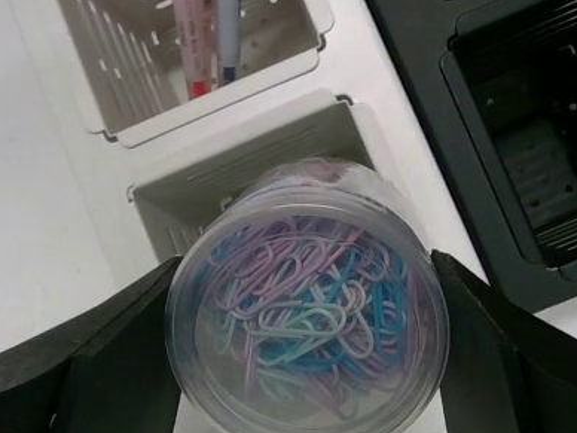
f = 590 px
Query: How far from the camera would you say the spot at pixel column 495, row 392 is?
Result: 8.9cm
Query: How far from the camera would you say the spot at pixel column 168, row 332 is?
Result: 12.5cm
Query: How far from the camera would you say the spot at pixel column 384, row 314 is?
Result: 12.4cm
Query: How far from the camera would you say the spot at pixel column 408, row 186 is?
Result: 17.4cm
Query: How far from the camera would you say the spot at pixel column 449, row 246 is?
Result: 17.2cm
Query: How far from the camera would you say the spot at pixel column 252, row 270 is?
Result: 12.3cm
